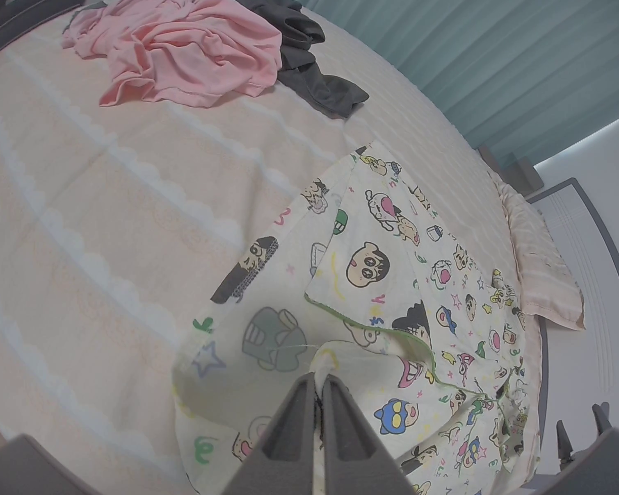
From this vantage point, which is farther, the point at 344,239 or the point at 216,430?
the point at 344,239

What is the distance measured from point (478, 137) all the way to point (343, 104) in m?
1.468

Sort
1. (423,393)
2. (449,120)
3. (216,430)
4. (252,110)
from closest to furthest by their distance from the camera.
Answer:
(216,430)
(423,393)
(252,110)
(449,120)

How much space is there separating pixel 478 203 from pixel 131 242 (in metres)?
0.729

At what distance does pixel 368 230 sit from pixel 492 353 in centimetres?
31.4

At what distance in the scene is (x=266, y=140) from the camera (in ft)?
0.685

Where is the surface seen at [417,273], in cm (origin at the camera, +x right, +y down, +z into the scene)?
(12.5, 2.9, 22.8)

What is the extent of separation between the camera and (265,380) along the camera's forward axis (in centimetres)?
12.3

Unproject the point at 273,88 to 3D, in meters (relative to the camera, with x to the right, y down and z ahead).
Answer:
(-0.051, -0.224, 0.261)

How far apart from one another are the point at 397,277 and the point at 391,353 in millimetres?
74

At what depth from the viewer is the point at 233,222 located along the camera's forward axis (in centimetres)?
15.9

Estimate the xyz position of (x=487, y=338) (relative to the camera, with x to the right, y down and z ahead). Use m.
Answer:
(0.299, 0.147, 0.266)

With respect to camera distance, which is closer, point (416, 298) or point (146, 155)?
point (146, 155)

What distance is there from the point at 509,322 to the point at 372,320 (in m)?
0.402

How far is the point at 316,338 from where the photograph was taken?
15.2cm

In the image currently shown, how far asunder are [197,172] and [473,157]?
1082 millimetres

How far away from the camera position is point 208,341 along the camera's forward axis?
0.392 feet

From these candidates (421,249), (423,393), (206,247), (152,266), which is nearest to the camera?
(152,266)

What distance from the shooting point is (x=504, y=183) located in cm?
75.8

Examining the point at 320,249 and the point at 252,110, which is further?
the point at 252,110

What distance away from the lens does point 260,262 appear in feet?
0.511

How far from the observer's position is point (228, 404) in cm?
10.7

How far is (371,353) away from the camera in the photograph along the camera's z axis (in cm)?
16.3
